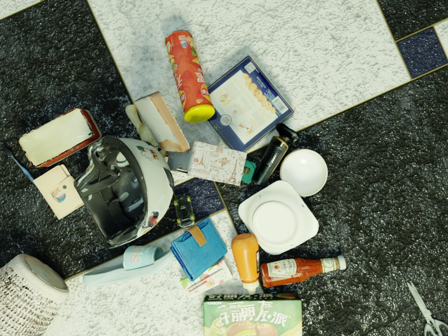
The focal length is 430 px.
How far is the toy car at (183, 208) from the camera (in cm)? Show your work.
Edge pixels: (181, 194), (187, 227)
Actual span ≈ 8.1 cm
Span in the image = √((187 - 181)² + (227 - 194)²) = 34 px
Depth = focal length · actual span / span in the image = 430 · 8.1 / 34 = 102.4 cm
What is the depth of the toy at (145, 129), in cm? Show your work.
Edge pixels: (128, 104), (163, 156)
Actual span ≈ 15.2 cm
Span in the image = √((163 - 128)² + (156 - 104)²) = 63 px
Depth = focal length · actual span / span in the image = 430 · 15.2 / 63 = 103.7 cm
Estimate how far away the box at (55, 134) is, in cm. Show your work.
Edge pixels: (25, 155), (94, 119)
Actual span ≈ 18.5 cm
Span in the image = √((94 - 25)² + (155 - 119)²) = 78 px
Depth = focal length · actual span / span in the image = 430 · 18.5 / 78 = 102.0 cm
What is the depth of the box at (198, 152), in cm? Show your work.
Edge pixels: (134, 104), (241, 180)
Actual span ≈ 29.0 cm
Span in the image = √((241 - 134)² + (180 - 104)²) = 131 px
Depth = focal length · actual span / span in the image = 430 · 29.0 / 131 = 95.2 cm
